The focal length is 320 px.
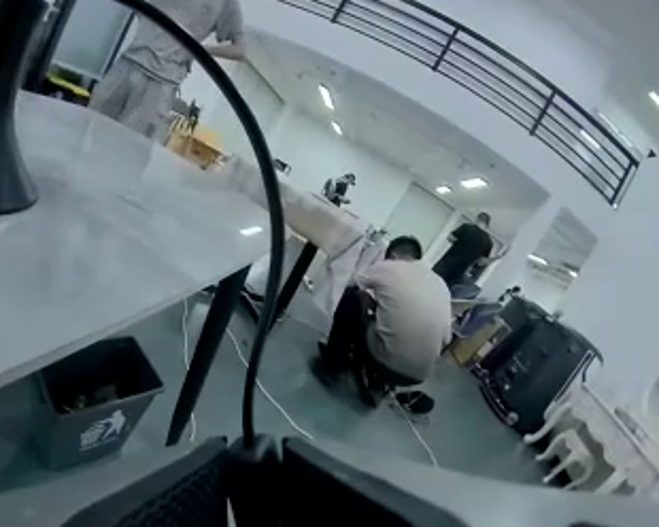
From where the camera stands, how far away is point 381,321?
1531mm

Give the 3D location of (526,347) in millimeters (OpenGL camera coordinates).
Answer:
(2005, -801, -3106)

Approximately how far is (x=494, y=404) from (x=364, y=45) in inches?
170.12

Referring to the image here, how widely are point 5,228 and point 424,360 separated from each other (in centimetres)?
164.2

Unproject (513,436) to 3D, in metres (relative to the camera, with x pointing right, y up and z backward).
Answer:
(1.713, -1.490, -2.615)

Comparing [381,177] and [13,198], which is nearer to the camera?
[13,198]

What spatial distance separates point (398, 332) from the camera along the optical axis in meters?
1.517

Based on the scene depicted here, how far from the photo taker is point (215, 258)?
27.6 cm

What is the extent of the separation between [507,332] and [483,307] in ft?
3.613

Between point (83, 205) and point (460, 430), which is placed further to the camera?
point (460, 430)

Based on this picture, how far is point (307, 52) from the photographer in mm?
3987

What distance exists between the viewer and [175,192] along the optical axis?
39.0 cm

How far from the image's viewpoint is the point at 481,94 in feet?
12.704

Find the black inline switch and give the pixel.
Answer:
[256, 517]

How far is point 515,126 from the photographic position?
3840mm

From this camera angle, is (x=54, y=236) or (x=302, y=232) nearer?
(x=54, y=236)

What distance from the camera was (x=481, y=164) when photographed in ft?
14.676

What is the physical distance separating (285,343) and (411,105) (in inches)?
142.69
